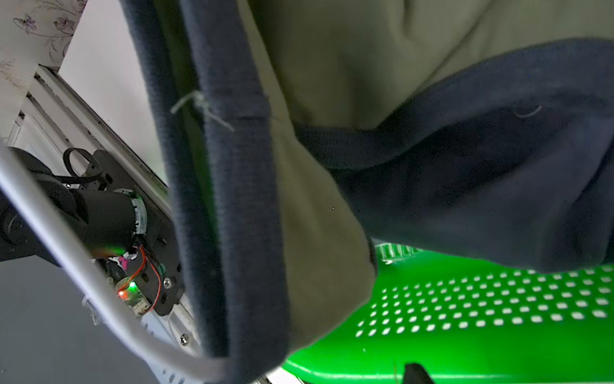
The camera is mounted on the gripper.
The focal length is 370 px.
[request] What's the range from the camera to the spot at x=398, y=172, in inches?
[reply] 6.6 inches
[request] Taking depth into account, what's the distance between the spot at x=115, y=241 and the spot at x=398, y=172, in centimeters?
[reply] 29.6 centimeters
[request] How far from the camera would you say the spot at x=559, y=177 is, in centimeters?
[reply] 14.0 centimeters
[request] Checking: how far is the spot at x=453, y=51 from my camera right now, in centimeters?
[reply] 13.0 centimeters
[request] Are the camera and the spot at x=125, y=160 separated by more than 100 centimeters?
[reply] no
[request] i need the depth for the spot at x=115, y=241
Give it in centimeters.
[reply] 35.4 centimeters
